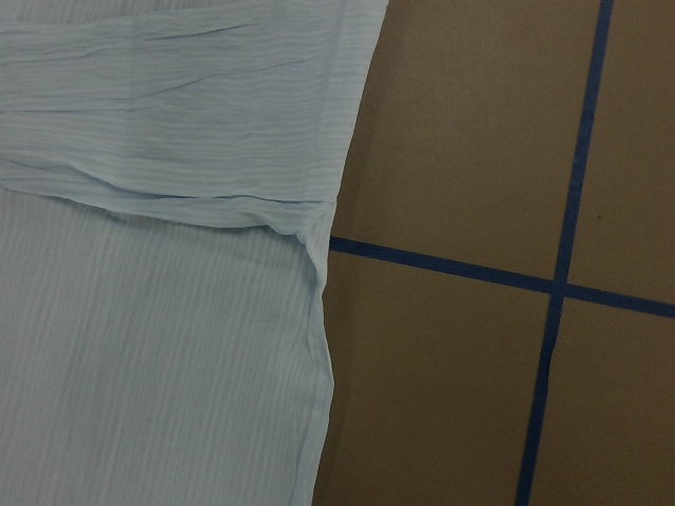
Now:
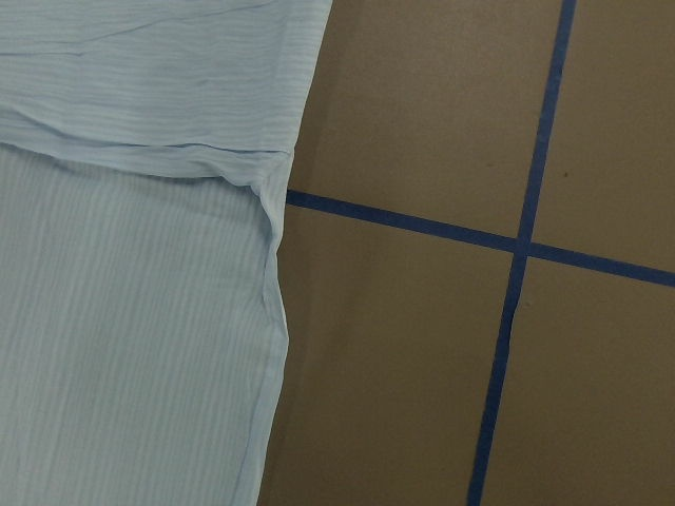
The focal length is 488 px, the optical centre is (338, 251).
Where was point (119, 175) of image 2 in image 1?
[170, 225]
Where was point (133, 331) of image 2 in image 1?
[184, 376]
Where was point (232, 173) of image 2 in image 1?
[278, 223]
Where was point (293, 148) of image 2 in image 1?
[336, 197]
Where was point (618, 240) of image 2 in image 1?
[652, 281]
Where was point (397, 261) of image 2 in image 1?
[437, 305]
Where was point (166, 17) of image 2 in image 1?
[212, 73]
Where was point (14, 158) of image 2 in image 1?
[69, 211]
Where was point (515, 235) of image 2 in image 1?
[551, 277]
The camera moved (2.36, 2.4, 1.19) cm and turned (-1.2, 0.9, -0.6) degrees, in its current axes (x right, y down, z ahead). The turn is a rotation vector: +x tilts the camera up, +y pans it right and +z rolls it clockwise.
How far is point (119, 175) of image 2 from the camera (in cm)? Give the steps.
In image 1: (170, 225)
Lens distortion: small
With the camera's turn undone = (170, 225) rotated by (1.2, -0.9, 0.6) degrees = (161, 213)
Parallax in x = 161 - 119 = 42 px
Pixels from centre = 161 - 338 = -177 px
Depth = (focal length * move right - pixels from centre * move ahead) / parallax = (488 * 2.36 - (-177) * 1.19) / 42 = (1151.68 - (-210.63)) / 42 = 1362.31 / 42 = 32.4 cm
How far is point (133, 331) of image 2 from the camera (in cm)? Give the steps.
In image 1: (184, 376)
Lens distortion: small
With the camera's turn undone = (184, 376) rotated by (1.2, -0.9, 0.6) degrees = (175, 364)
Parallax in x = 175 - 133 = 42 px
Pixels from centre = 175 - 338 = -163 px
Depth = (focal length * move right - pixels from centre * move ahead) / parallax = (488 * 2.36 - (-163) * 1.19) / 42 = (1151.68 - (-193.97)) / 42 = 1345.65 / 42 = 32.0 cm
